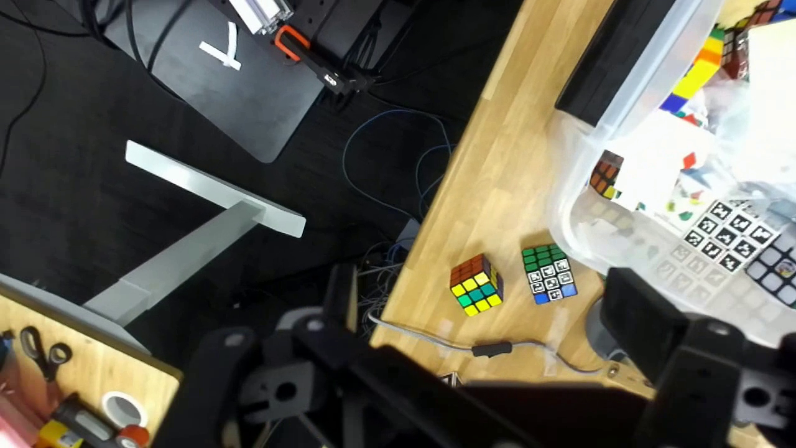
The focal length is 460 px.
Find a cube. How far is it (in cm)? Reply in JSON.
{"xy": [476, 280], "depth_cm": 61.0}
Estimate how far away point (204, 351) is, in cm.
10.3
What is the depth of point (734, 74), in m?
0.422
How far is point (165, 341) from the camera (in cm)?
183.2
